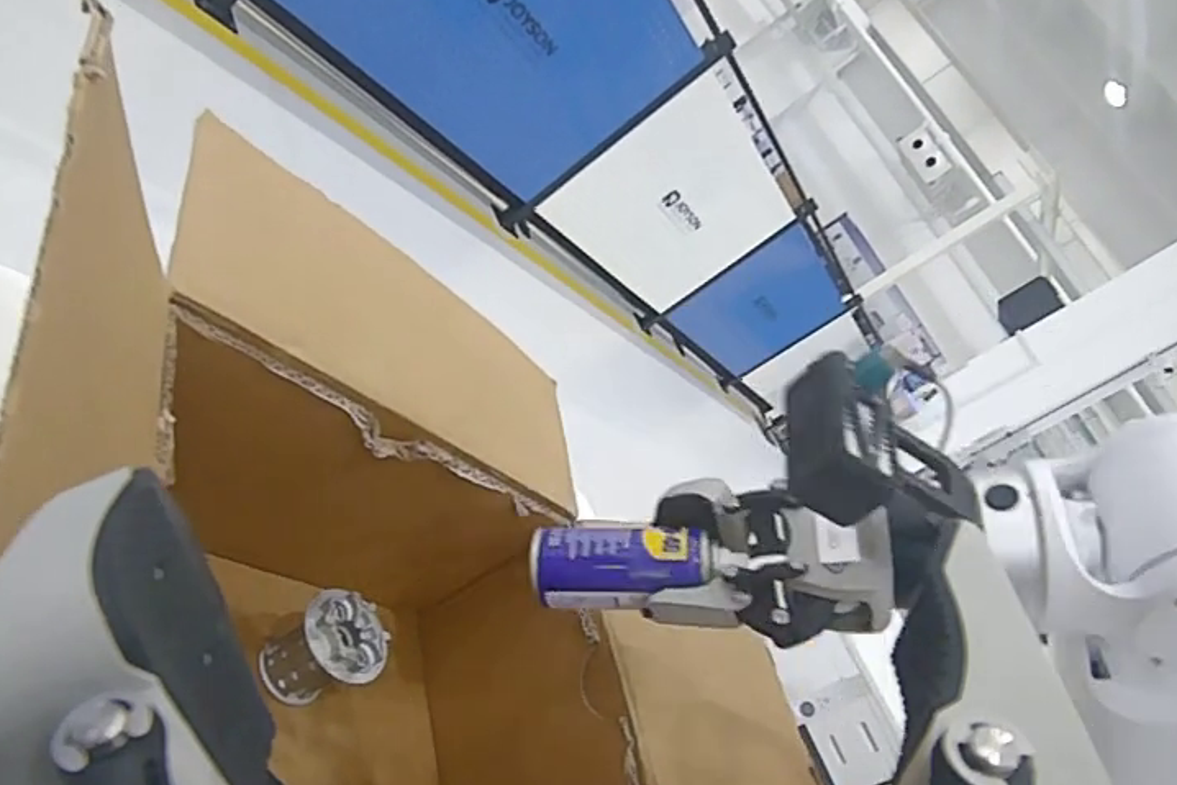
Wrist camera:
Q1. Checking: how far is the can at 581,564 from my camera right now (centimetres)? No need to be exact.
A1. About 42 centimetres.

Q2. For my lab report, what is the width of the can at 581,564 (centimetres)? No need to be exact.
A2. About 4 centimetres.

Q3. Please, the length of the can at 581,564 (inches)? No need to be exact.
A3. About 4 inches.

